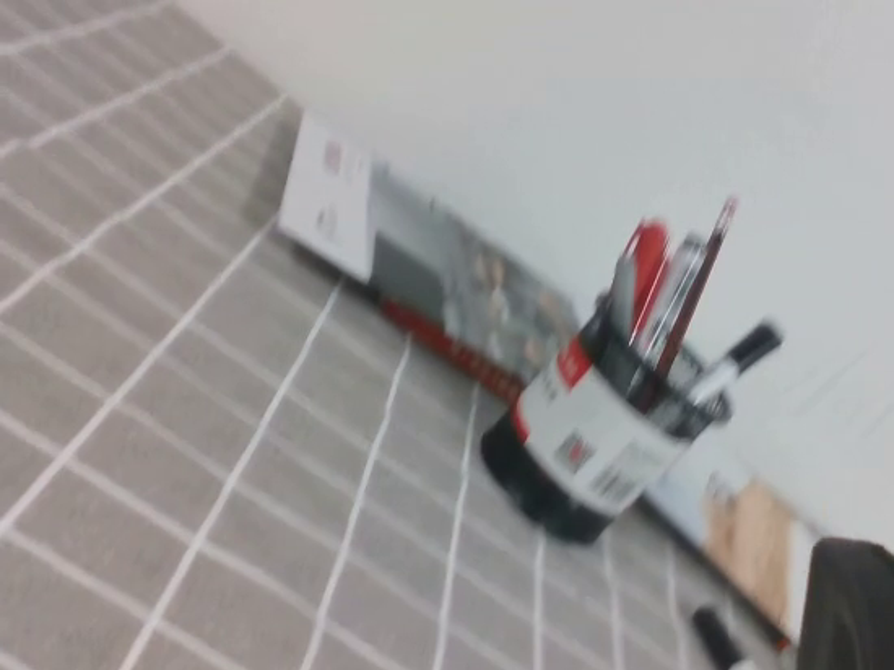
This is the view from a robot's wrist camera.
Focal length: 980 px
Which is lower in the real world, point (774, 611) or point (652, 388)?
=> Point (774, 611)
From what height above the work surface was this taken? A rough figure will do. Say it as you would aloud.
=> Twenty-one centimetres
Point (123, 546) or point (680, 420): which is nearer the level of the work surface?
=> Point (123, 546)
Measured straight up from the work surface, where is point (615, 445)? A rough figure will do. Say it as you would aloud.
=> Six centimetres
